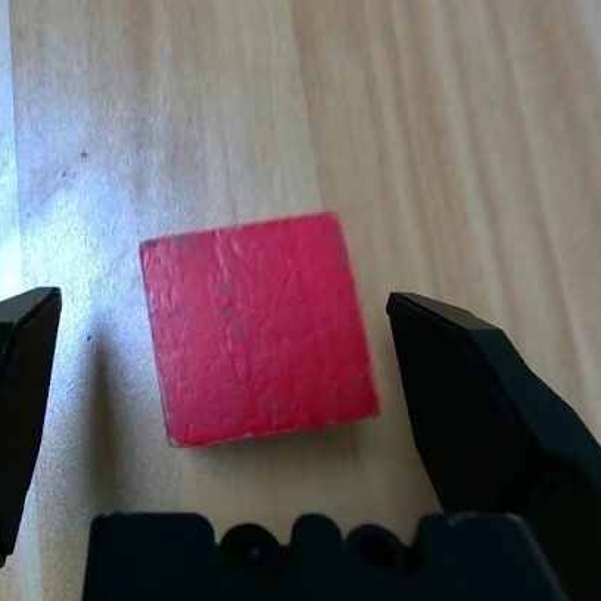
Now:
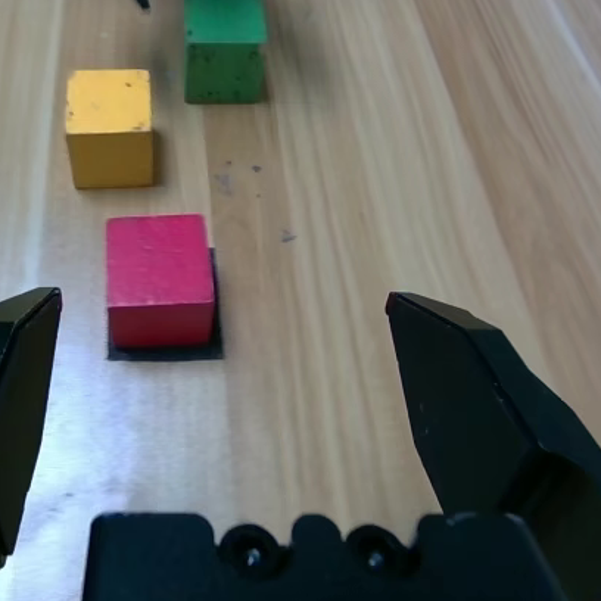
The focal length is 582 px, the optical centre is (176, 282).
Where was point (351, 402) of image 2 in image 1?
[455, 20]
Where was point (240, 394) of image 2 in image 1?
[295, 20]
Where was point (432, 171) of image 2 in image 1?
out of view
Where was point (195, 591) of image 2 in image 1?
on the gripper
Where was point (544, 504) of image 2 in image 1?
on the gripper
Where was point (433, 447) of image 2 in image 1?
on the gripper
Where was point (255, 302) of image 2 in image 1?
out of view
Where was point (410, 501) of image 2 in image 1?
[542, 140]
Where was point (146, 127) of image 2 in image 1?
out of view
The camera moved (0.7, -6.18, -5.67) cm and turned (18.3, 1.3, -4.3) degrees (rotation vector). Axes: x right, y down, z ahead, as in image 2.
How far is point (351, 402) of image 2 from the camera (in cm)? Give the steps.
Same point in image 1: (455, 20)
Lens distortion: small
With the camera's turn undone = (455, 20) rotated by (-18.3, -1.3, 4.3) degrees = (428, 241)
Shift in y = 241 − 402 = -161 px
Pixels from centre = 241 − 282 = -41 px
Depth = (focal length × move down − pixels from centre × move ahead) ÷ shift = (582 × (-6.18) − (-41) × (-5.67)) ÷ (-161) = (-3596.76 − 232.47) ÷ (-161) = -3829.23 ÷ (-161) = 23.8 cm
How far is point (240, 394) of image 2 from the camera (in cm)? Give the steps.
Same point in image 1: (295, 20)
Lens distortion: small
With the camera's turn undone = (295, 20) rotated by (-18.3, -1.3, 4.3) degrees = (283, 230)
Shift in y = 230 − 394 = -164 px
Pixels from centre = 230 − 282 = -52 px
Depth = (focal length × move down − pixels from centre × move ahead) ÷ shift = (582 × (-6.18) − (-52) × (-5.67)) ÷ (-164) = (-3596.76 − 294.84) ÷ (-164) = -3891.6 ÷ (-164) = 23.7 cm
